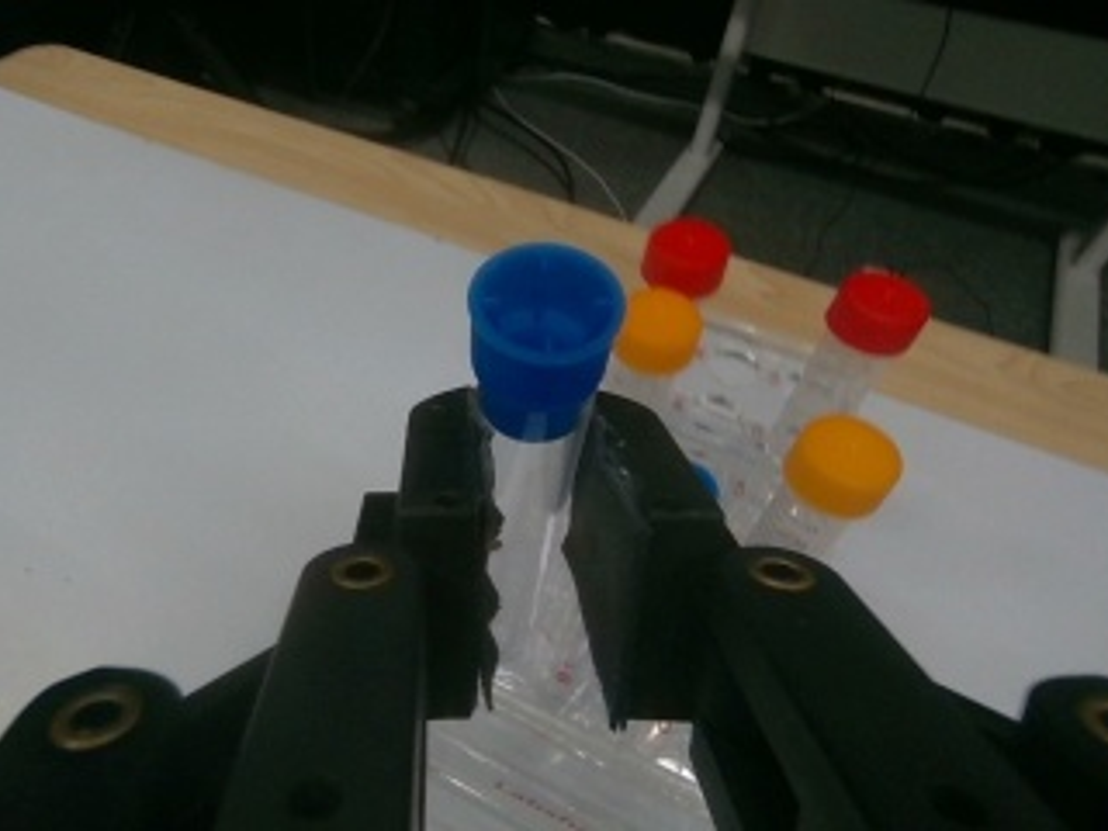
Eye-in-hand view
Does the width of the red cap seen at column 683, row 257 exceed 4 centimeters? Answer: no
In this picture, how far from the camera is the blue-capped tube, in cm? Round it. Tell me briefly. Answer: From the viewpoint of this photo, the blue-capped tube is 7 centimeters away.
